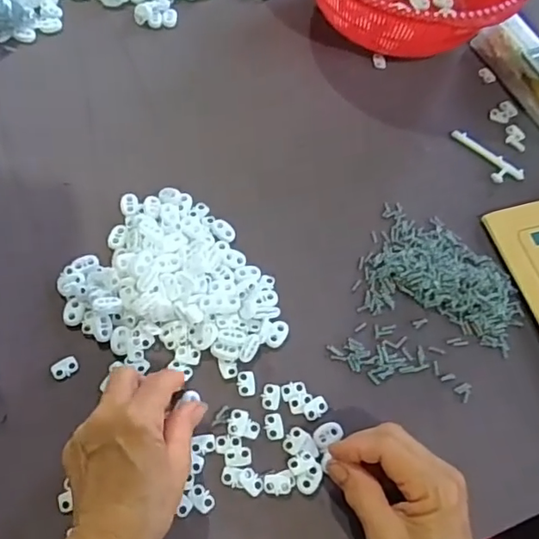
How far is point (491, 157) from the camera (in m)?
0.52
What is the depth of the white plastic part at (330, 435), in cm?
39.7
